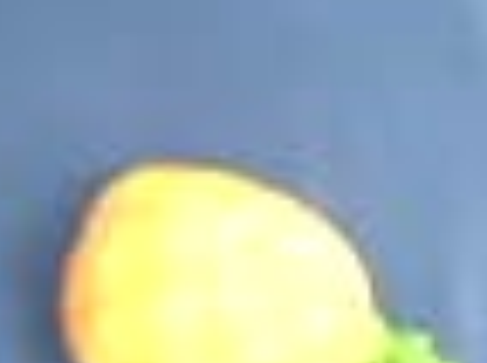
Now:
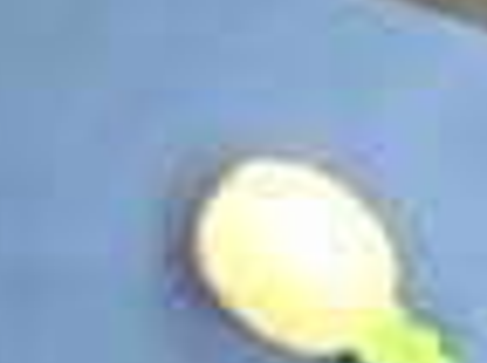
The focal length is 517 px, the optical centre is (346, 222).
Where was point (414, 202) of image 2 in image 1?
[372, 155]
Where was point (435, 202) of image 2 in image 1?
[398, 148]
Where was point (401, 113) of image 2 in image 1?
[334, 26]
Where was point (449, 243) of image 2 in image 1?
[423, 201]
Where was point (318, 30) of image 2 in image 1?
out of view
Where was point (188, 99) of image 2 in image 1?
[2, 73]
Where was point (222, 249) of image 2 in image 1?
[108, 359]
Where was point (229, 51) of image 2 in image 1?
out of view
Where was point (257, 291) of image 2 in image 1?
out of view
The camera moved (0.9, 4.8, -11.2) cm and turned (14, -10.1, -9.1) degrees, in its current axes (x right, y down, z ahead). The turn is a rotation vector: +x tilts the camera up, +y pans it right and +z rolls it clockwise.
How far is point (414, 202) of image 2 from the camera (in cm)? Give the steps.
In image 1: (372, 155)
Lens distortion: small
With the camera's turn undone = (372, 155) rotated by (-14, 10.1, 9.1) degrees = (466, 294)
Parallax in y = 294 - 202 = 92 px
Pixels from centre = 294 - 222 = 72 px
Depth = (focal length · move down - pixels from centre · move ahead) / parallax = (517 · 4.8 - 72 · (-11.2)) / 92 = (2481.6 - (-806.4)) / 92 = 3288 / 92 = 35.7 cm
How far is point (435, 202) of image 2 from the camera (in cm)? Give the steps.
In image 1: (398, 148)
Lens distortion: small
With the camera's turn undone = (398, 148) rotated by (-14, 10.1, 9.1) degrees = (494, 291)
Parallax in y = 291 - 202 = 89 px
Pixels from centre = 291 - 222 = 69 px
Depth = (focal length · move down - pixels from centre · move ahead) / parallax = (517 · 4.8 - 69 · (-11.2)) / 89 = (2481.6 - (-772.8)) / 89 = 3254.4 / 89 = 36.6 cm
